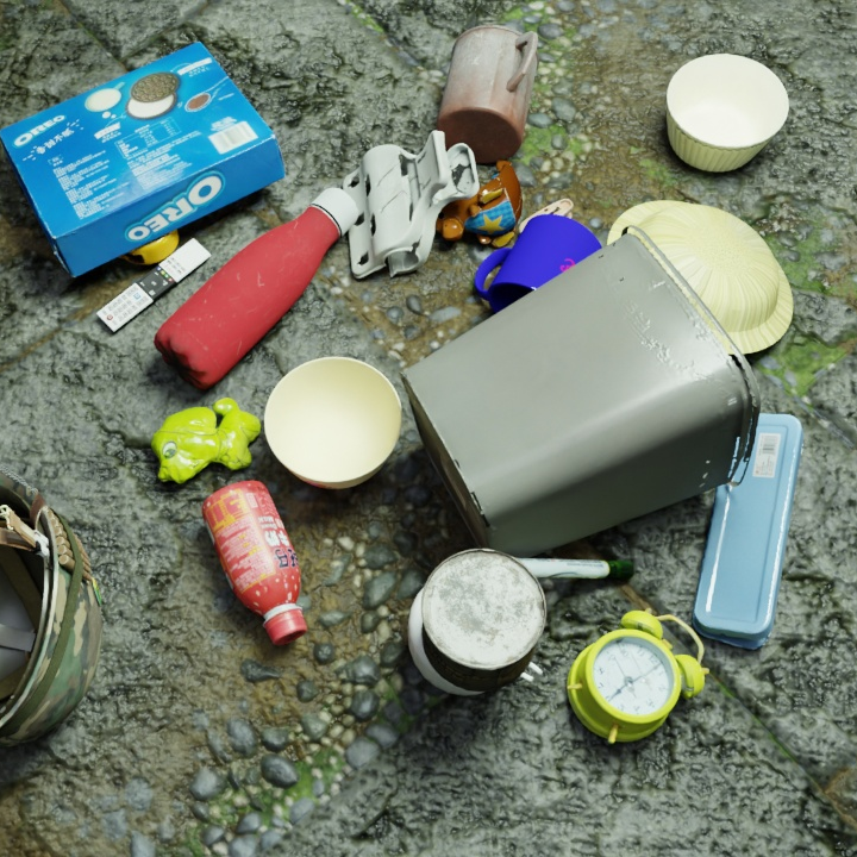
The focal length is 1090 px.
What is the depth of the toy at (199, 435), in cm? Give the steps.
Edges: (153, 449), (261, 423)
Physical size across the line of sight ≈ 10.1 cm
Size in pixels = √((261 − 153)² + (449 − 423)²) = 111 px
Depth = focal length × physical size / size in pixels = 1090 × 10.1 / 111 = 99.2 cm
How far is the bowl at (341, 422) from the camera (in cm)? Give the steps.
Edges: (263, 422), (401, 422)
Physical size across the line of sight ≈ 12.2 cm
Size in pixels = 401 − 263 = 138 px
Depth = focal length × physical size / size in pixels = 1090 × 12.2 / 138 = 96.4 cm
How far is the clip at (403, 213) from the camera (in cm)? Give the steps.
Edges: (391, 144), (391, 277)
Physical size across the line of sight ≈ 12.9 cm
Size in pixels = 277 − 144 = 133 px
Depth = focal length × physical size / size in pixels = 1090 × 12.9 / 133 = 105.7 cm
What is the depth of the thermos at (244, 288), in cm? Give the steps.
Edges: (175, 368), (348, 195)
Physical size across the line of sight ≈ 23.3 cm
Size in pixels = √((348 − 175)² + (368 − 195)²) = 245 px
Depth = focal length × physical size / size in pixels = 1090 × 23.3 / 245 = 103.7 cm
